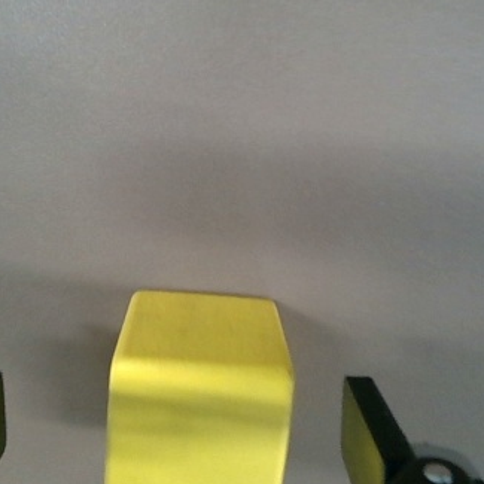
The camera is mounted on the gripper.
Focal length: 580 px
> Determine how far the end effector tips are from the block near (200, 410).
0.4 inches.
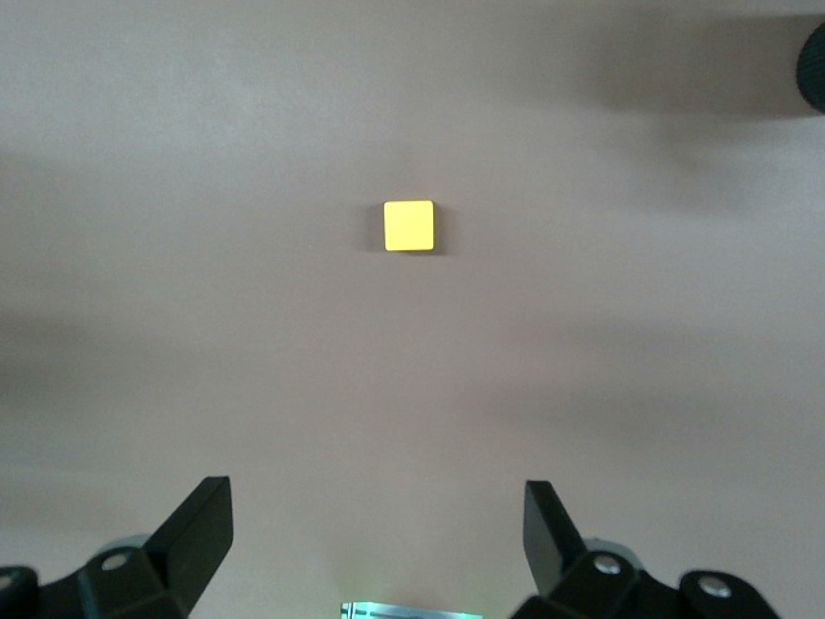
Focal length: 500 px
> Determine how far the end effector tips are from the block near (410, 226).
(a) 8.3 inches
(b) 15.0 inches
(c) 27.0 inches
(b) 15.0 inches
